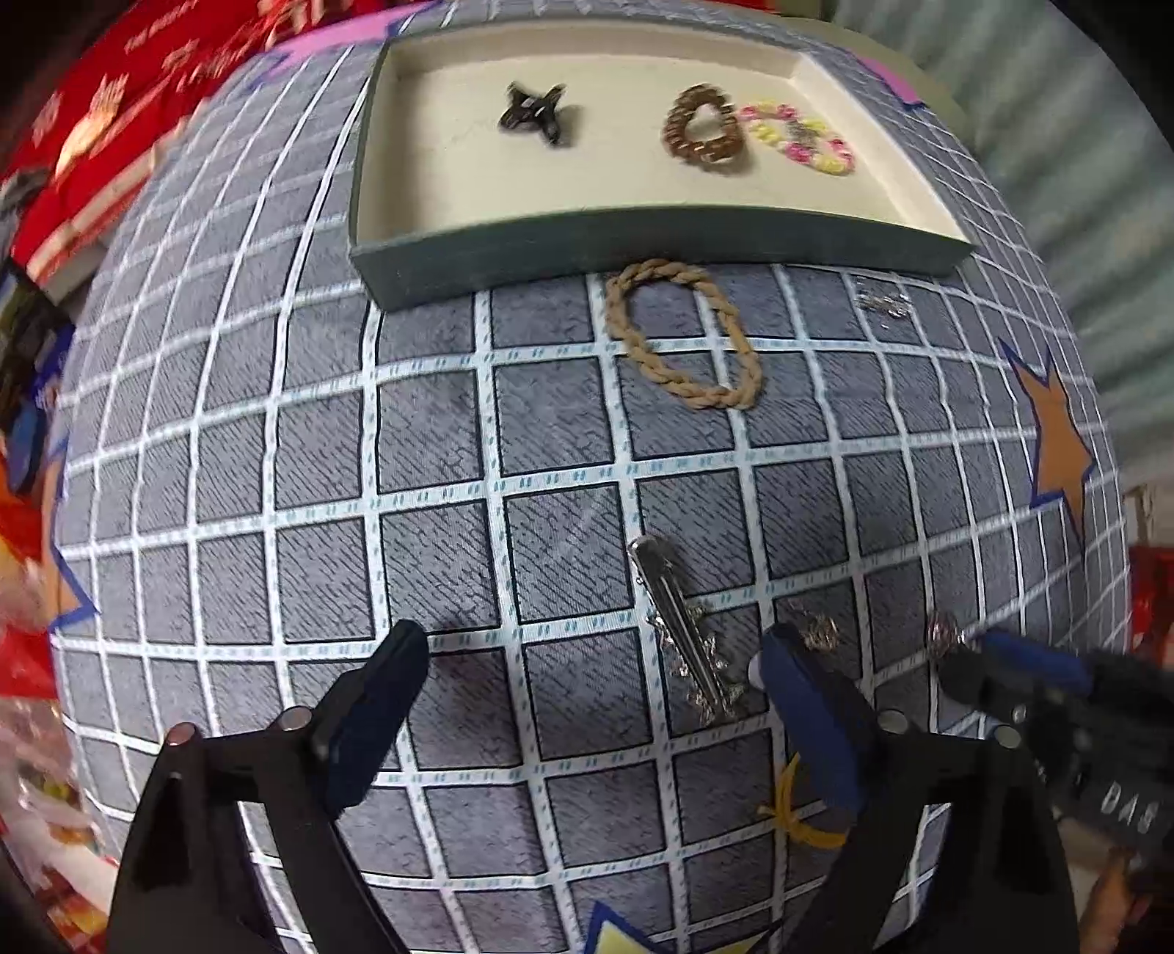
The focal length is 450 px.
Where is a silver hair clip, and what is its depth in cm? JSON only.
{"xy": [674, 621], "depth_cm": 13.0}
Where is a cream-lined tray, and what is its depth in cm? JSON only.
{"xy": [458, 203], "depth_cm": 14.6}
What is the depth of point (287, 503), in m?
0.12
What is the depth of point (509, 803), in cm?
11.4
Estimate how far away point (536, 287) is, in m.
0.14
